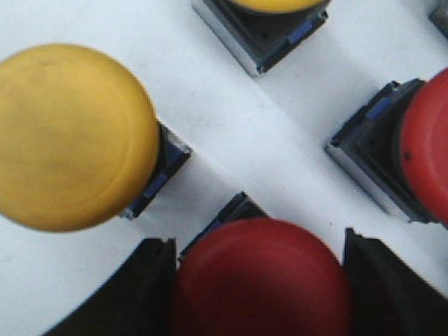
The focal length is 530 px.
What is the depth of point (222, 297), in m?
0.106
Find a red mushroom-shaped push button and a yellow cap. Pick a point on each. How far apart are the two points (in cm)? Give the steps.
Red mushroom-shaped push button: pixel (260, 316), depth ≈ 10.5 cm
Yellow cap: pixel (62, 135), depth ≈ 10.5 cm
Difference across the image ≈ 5.3 cm
Depth difference = 10.5 - 10.5 = 0.0 cm
Straight-line distance = sqrt(difference across the image^2 + depth difference^2) = sqrt(5.3^2 + 0.0^2) = 5.3 cm
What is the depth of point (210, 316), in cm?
10.5
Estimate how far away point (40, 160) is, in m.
0.105
